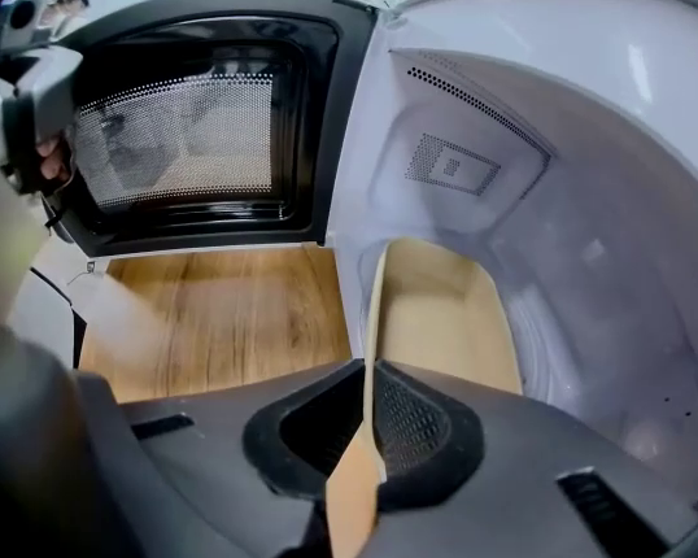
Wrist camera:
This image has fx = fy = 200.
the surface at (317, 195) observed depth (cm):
17
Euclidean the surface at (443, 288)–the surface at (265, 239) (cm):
19
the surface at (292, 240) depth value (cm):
21
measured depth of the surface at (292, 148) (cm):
14
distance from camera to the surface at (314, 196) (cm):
17
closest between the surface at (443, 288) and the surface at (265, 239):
surface at (443, 288)
